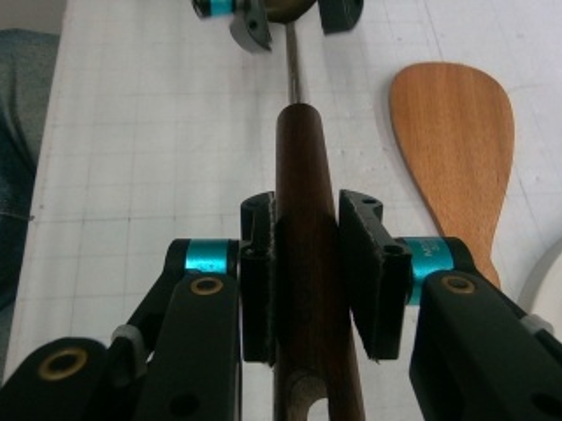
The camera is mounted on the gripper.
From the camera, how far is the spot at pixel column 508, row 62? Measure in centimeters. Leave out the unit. 26.1
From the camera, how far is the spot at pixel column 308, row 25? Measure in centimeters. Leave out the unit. 25.7
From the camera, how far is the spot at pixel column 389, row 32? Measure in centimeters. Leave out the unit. 26.1
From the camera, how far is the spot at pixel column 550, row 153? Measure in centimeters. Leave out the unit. 23.6
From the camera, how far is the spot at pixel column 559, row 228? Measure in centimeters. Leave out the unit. 21.8
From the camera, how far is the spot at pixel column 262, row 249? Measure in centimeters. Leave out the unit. 7.3
